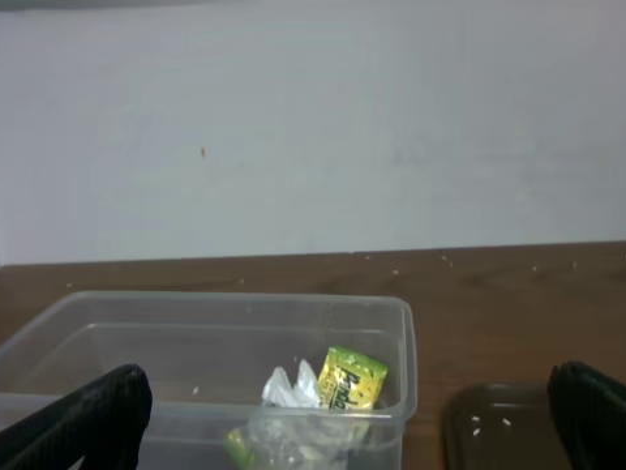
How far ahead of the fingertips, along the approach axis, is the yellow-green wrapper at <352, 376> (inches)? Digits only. 8.5
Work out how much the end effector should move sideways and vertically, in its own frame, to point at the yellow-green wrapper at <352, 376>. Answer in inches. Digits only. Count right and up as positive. (0.1, -8.3)
